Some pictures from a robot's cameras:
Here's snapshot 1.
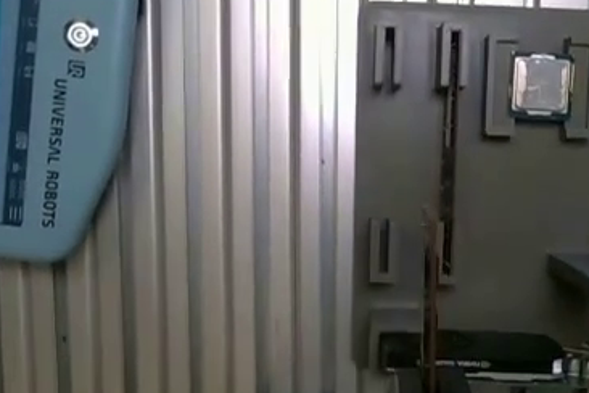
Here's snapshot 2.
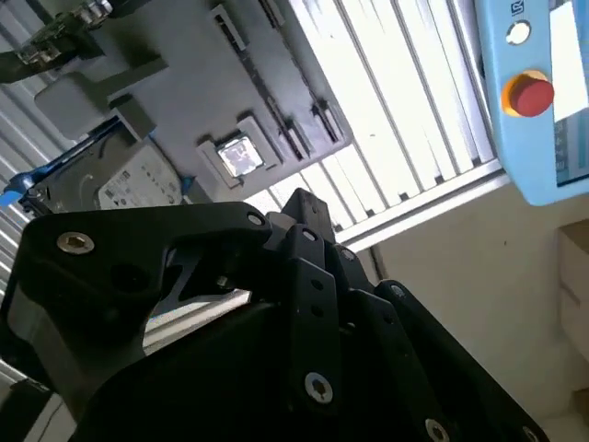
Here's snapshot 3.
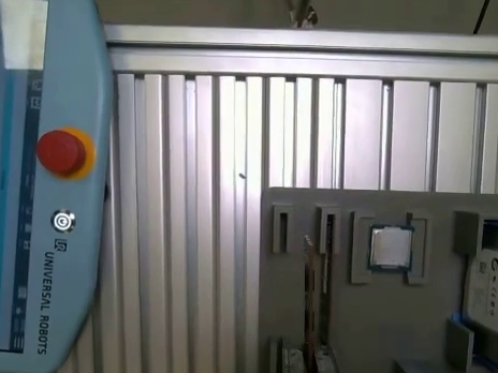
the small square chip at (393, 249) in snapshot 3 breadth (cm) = 3.4
